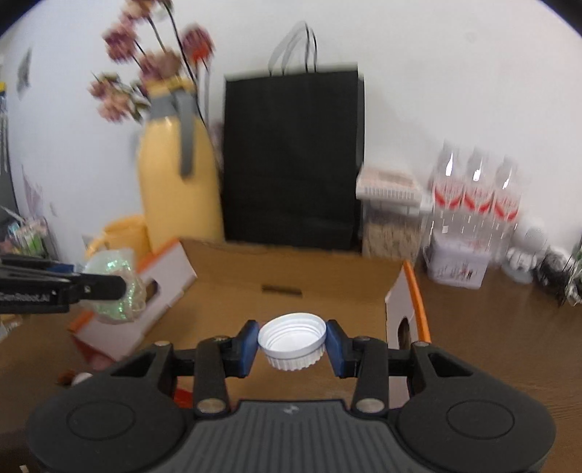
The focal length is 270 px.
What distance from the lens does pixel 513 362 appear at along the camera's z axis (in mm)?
241

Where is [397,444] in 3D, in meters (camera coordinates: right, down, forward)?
(0.021, 0.036, 0.042)

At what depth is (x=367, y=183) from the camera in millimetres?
366

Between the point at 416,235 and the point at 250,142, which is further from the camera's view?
the point at 250,142

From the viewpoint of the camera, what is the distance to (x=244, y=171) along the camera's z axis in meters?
0.481

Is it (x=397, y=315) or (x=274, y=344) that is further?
(x=397, y=315)

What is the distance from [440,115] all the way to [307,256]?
375 mm

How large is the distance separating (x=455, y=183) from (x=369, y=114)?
0.207 metres

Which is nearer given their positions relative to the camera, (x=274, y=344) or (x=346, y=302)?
(x=274, y=344)

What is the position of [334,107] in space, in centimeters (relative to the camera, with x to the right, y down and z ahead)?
(6.5, -23.8, 36.3)

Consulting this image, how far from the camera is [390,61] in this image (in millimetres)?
380

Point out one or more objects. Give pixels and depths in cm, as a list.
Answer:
- white bottle cap [293,337]: 13.7 cm

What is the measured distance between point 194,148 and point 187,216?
111 mm

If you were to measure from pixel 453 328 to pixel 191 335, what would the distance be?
344 millimetres

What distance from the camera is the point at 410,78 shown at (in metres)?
0.384

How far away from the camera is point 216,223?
17.89 inches

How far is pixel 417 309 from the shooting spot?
24.2 centimetres

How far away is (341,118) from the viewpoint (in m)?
0.367
